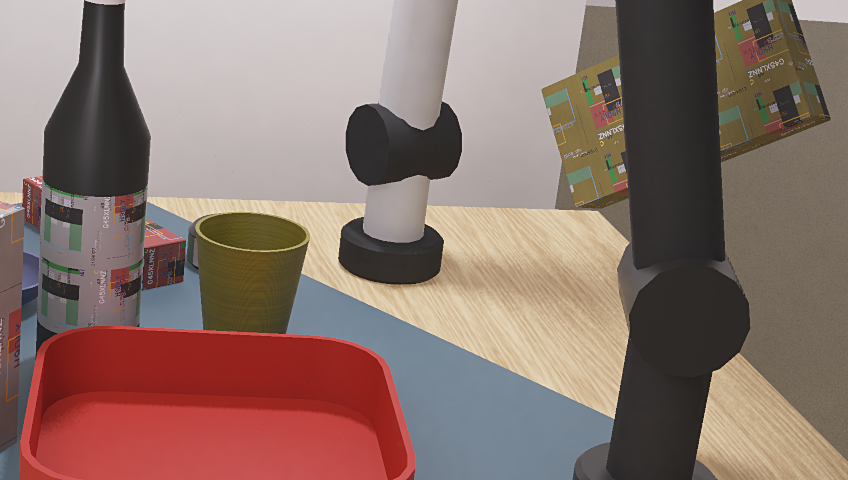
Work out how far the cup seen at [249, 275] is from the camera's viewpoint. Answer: 4.0 ft
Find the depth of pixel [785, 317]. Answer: 10.5 ft
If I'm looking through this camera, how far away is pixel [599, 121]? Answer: 3.8 ft
